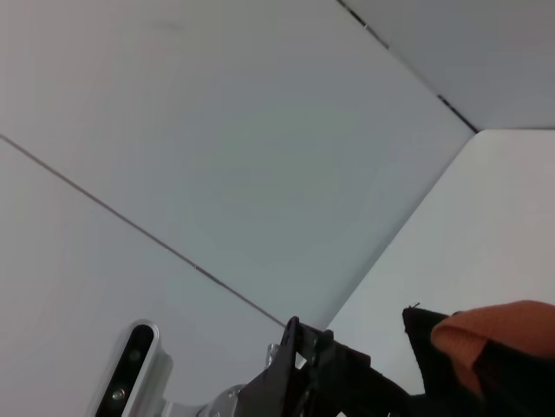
The camera sees the surface at (x=320, y=16) at a depth of 26.5 inches.
The surface at (x=437, y=154) sits 29.7 inches from the camera.
From the surface at (x=133, y=380) to the surface at (x=497, y=274) it is 15.1 inches.
Of the two, the surface at (x=497, y=274) and the surface at (x=315, y=188), the farther is the surface at (x=315, y=188).
The range from the camera to the surface at (x=173, y=40) is 25.0 inches.
The surface at (x=456, y=221) lies at roughly 25.9 inches from the camera.
